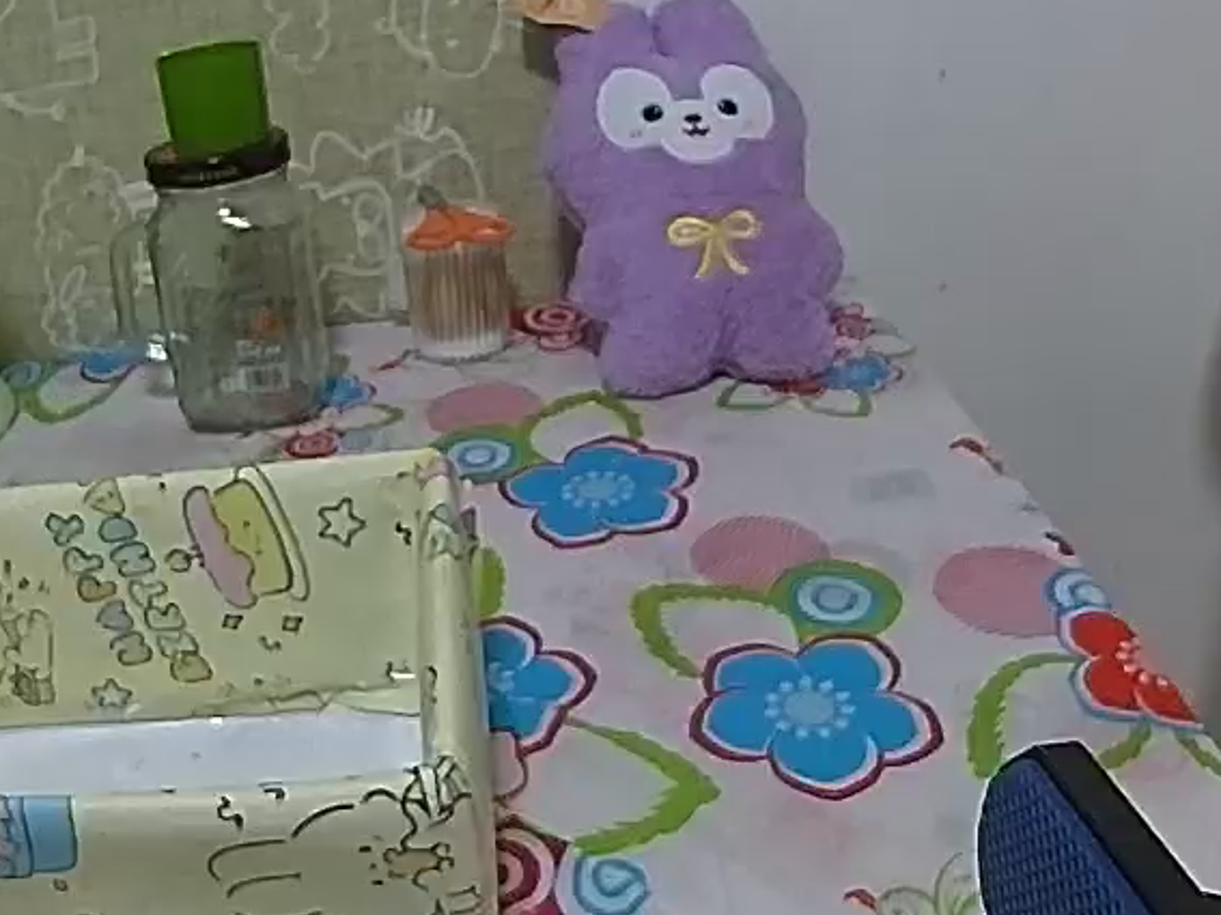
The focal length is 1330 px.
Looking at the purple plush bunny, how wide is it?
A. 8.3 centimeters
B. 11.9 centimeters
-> B.
